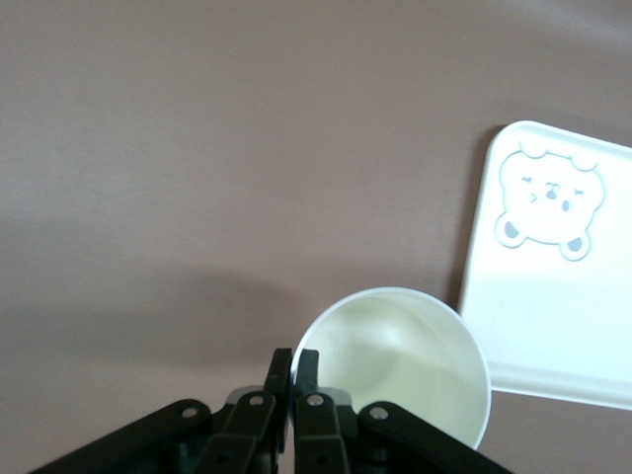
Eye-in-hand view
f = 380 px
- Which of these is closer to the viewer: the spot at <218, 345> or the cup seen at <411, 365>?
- the cup seen at <411, 365>
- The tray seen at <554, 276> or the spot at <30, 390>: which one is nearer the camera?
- the spot at <30, 390>
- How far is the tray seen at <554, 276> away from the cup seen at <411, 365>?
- roughly 20.0 cm
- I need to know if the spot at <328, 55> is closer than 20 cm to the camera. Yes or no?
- no
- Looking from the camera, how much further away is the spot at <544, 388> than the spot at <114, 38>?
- roughly 4.7 cm
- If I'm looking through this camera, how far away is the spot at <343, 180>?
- roughly 29.9 cm
